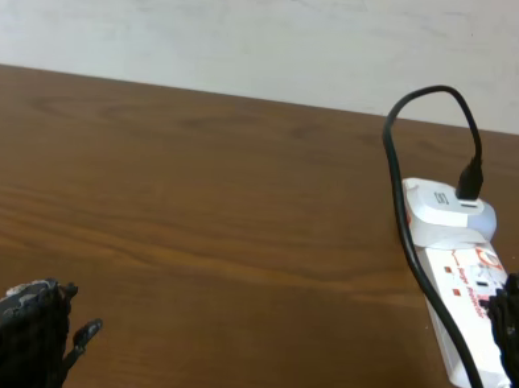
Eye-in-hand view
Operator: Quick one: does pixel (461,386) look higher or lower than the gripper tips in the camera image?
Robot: Lower
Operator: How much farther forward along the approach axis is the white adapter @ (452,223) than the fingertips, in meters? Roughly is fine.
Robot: ~0.21 meters
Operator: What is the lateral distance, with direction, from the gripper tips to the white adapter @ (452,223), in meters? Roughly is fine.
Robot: Right: 0.14 meters
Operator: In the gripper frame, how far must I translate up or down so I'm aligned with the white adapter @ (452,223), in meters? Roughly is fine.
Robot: Down: 0.11 meters
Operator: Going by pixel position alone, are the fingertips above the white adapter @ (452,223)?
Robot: No
